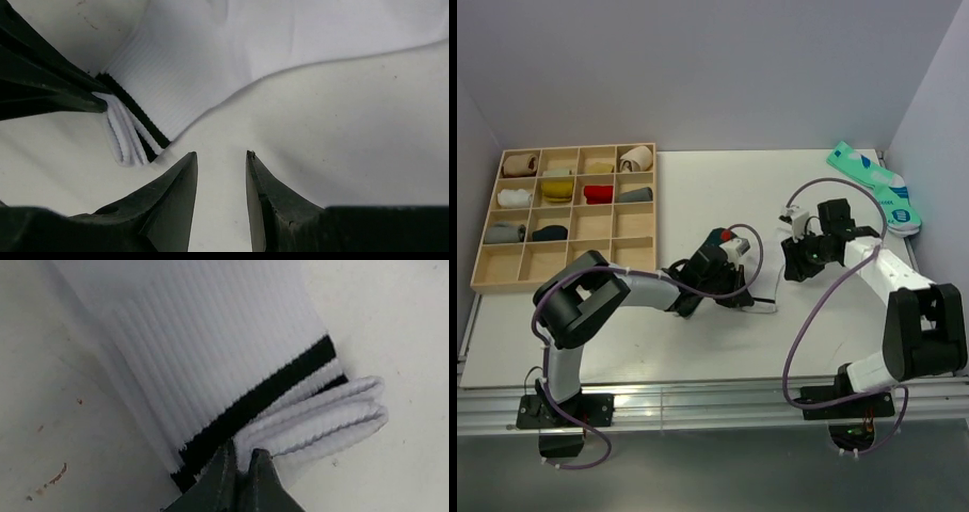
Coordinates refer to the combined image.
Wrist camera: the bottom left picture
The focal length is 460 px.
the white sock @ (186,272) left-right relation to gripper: left
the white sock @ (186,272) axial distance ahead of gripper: 4.0 centimetres
